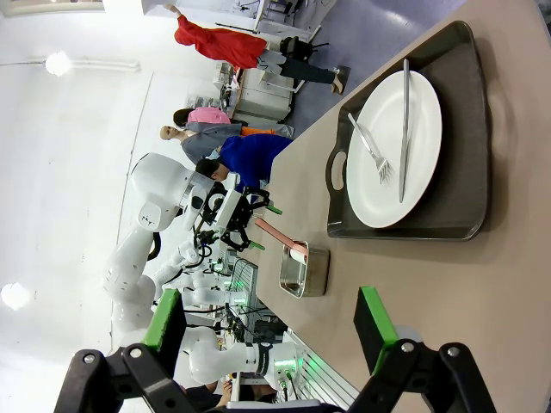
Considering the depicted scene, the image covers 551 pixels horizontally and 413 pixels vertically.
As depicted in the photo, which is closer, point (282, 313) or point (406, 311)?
point (406, 311)

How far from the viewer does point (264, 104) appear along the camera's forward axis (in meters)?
4.42

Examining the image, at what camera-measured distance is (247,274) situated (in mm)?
2417

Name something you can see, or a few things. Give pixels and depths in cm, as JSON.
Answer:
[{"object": "tray", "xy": [465, 129], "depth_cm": 33.5}]

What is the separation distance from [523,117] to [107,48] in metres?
5.02

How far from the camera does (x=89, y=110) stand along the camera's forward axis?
151.32 inches

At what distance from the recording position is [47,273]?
3698 mm

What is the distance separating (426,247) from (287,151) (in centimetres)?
82.0

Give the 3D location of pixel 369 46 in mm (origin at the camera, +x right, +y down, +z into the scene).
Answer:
(755, -1336, 2209)

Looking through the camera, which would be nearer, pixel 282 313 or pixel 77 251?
pixel 282 313

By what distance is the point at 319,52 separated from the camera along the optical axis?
3.36 m

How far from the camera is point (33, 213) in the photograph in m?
3.61

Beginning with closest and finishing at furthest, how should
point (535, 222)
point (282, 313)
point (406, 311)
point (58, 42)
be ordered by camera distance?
point (535, 222) → point (406, 311) → point (282, 313) → point (58, 42)

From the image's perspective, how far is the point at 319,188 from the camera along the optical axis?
79.8 cm

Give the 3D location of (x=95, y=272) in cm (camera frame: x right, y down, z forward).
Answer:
(-261.1, 87.1, 395.8)

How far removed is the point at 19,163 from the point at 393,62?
5063mm

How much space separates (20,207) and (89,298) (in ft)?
5.70

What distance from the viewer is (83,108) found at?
3812mm
